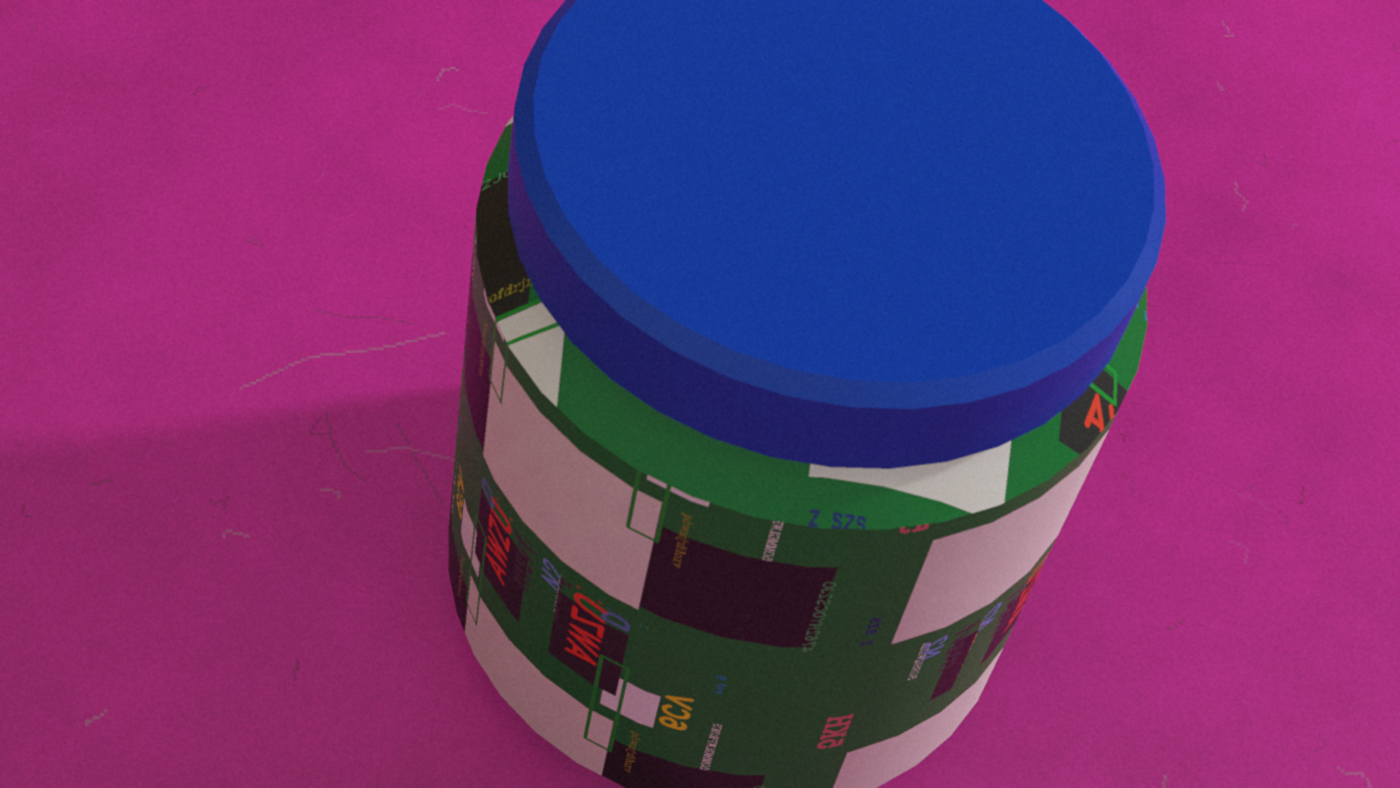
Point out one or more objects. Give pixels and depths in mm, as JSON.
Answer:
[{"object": "jar", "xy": [787, 372], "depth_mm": 230}]

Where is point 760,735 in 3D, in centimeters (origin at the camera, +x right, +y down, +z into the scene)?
(0.8, 4.3, 28.1)

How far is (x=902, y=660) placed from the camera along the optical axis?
272 mm

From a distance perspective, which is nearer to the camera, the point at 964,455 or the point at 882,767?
the point at 964,455

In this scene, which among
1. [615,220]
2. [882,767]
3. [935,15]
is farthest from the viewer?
[882,767]

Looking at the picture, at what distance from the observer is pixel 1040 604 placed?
13.08 inches

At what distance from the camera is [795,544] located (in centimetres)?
24.6

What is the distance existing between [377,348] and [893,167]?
12.0 cm

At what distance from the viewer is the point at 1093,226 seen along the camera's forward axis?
0.814 ft

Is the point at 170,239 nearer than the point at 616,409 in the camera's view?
No

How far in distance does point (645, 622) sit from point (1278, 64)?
0.677 feet

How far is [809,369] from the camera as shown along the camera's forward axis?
230mm

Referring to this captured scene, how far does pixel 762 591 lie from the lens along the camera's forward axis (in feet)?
0.83

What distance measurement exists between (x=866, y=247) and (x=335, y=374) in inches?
4.88

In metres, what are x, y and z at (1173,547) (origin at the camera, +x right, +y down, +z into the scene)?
(0.073, 0.024, 0.342)

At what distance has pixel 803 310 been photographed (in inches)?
9.24

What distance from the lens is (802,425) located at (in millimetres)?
234

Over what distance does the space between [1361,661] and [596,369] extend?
14.9 centimetres
